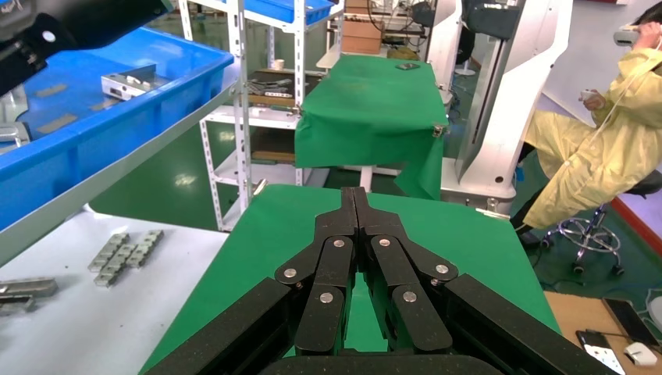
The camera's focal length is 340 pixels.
<question>Range to pixel (x=534, y=306), in m? Number only.</question>
<answer>0.488</answer>
<question>distance camera pixel (x=148, y=37)
Answer in m. Number only.</question>
<answer>0.498</answer>
<question>In the actual world, pixel (x=148, y=37) is how far from pixel (x=534, y=306), in m? Number only.</question>
<answer>0.689</answer>
<question>Depth to pixel (x=503, y=287), please. Answer in m. Number only.</question>
<answer>0.518</answer>
